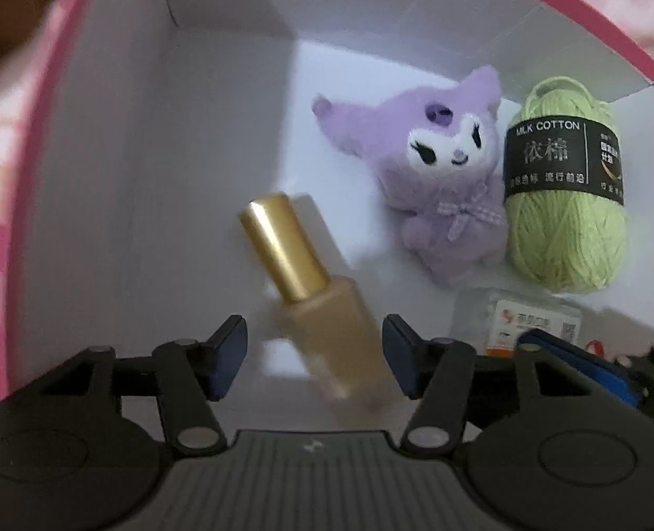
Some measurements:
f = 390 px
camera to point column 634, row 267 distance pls 7.2 in.
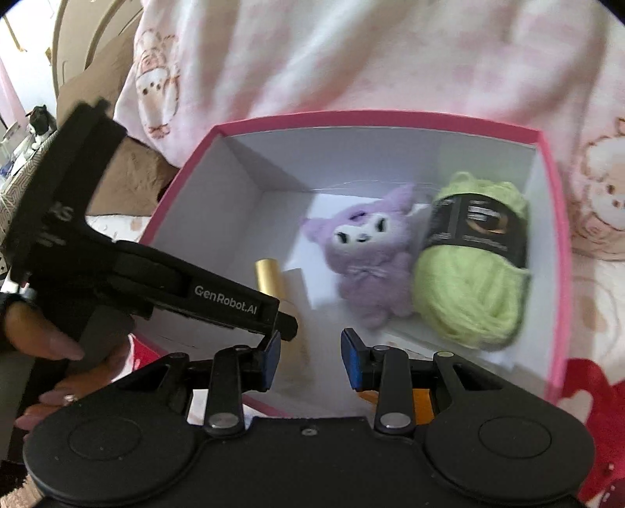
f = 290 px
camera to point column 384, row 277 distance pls 8.3 in.
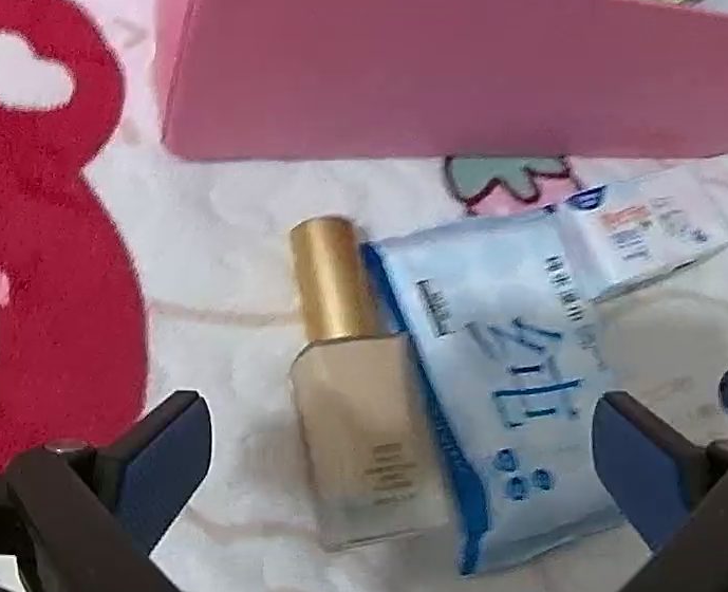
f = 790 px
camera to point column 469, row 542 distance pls 9.9 in.
